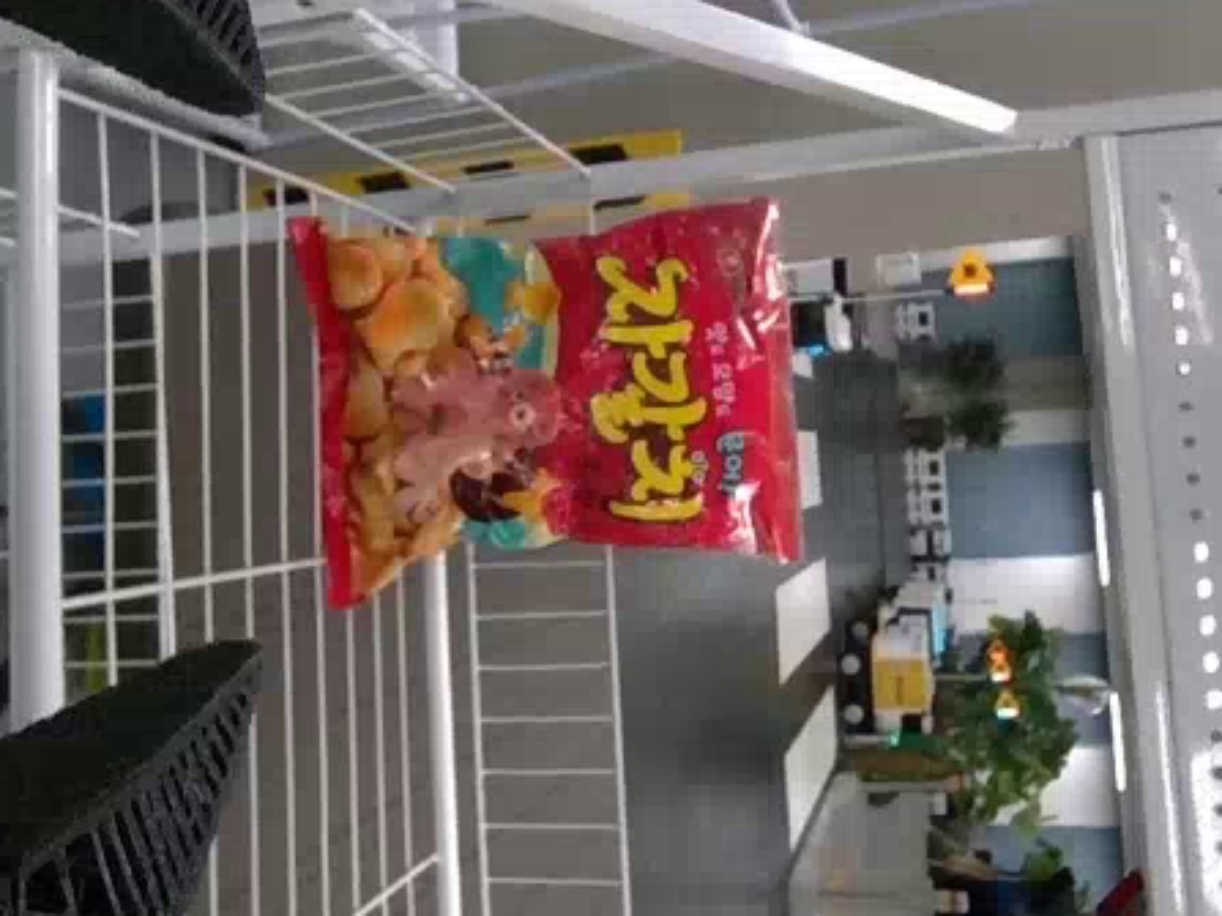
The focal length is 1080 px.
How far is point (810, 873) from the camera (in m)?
5.91
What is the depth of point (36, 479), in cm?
32.8
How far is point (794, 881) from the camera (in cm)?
578.6
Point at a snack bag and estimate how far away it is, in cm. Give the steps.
Pixel: (589, 386)
Endpoints: (324, 412), (788, 364)
Size in the image = sqrt((788 - 324)^2 + (412 - 364)^2) = 466 px
Actual size: about 21.7 cm
Depth = focal length * actual size / size in the image = 1080 * 21.7 / 466 = 50.3 cm
